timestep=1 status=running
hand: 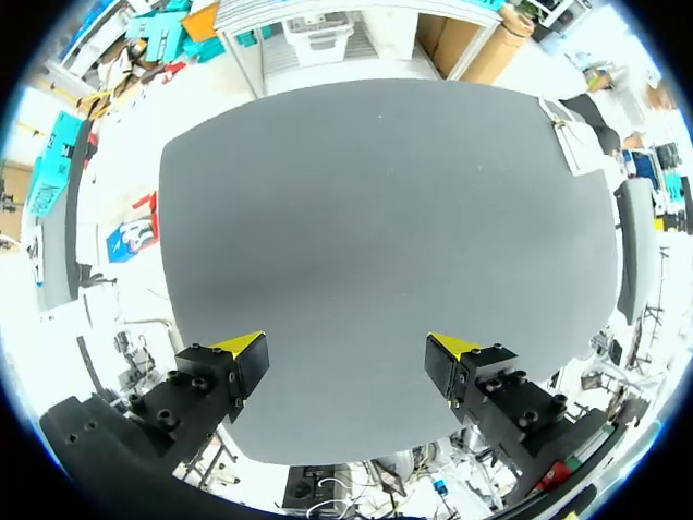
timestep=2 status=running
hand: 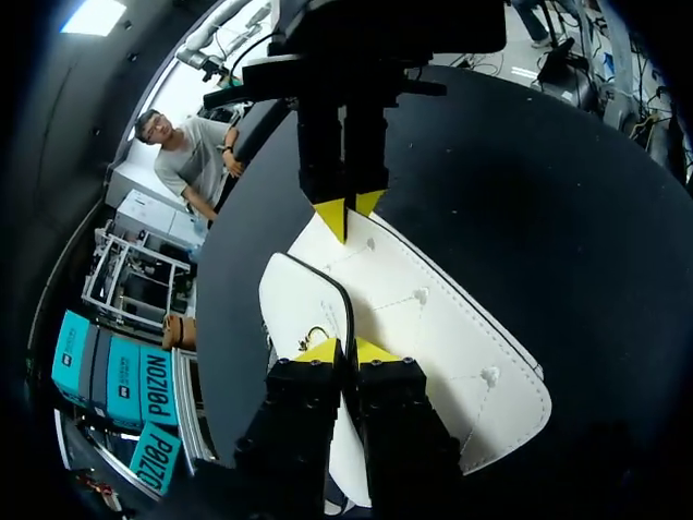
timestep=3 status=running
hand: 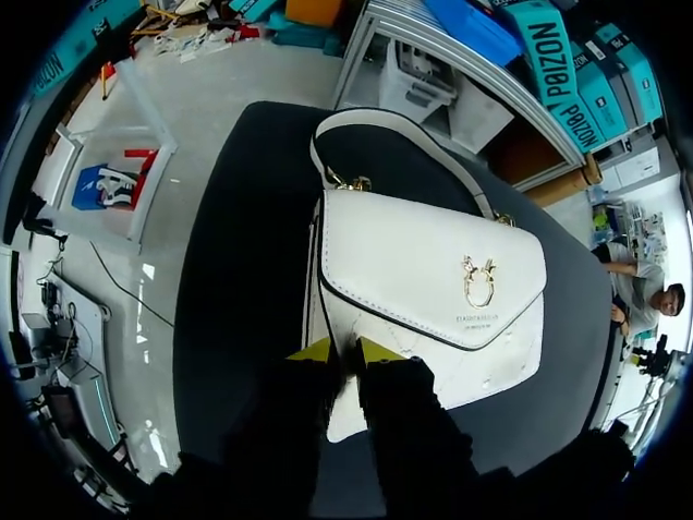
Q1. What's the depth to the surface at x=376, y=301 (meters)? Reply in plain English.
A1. 0.114 m.

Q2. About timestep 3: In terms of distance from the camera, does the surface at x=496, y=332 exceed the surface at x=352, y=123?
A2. no

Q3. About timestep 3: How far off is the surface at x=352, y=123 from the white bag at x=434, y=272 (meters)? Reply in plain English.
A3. About 0.149 m.

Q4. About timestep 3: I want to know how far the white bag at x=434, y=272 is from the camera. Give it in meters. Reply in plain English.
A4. 0.128 m, roughly.

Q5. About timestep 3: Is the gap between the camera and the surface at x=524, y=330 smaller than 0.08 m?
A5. no

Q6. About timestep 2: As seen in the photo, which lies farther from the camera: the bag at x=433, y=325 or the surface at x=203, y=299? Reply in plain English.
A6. The surface at x=203, y=299 is deeper.

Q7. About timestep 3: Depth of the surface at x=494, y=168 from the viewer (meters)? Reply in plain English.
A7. Approximately 1.145 m.

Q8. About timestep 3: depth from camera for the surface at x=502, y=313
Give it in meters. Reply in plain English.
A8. 0.142 m.

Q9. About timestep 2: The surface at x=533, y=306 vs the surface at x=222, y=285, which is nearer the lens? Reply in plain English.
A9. The surface at x=533, y=306 is closer to the camera.

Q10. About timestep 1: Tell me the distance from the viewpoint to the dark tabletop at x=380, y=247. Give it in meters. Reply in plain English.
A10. Estimated at 0.322 m.

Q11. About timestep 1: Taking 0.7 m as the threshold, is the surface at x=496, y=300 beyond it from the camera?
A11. no

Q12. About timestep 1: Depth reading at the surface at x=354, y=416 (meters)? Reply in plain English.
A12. Approximately 0.329 m.

